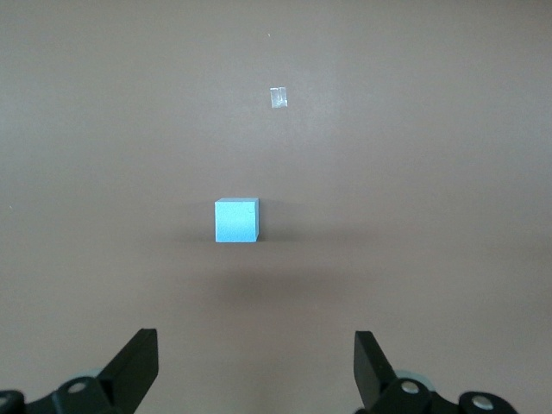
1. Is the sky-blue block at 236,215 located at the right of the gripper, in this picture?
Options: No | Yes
No
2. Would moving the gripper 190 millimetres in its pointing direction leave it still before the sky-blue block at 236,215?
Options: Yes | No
Yes
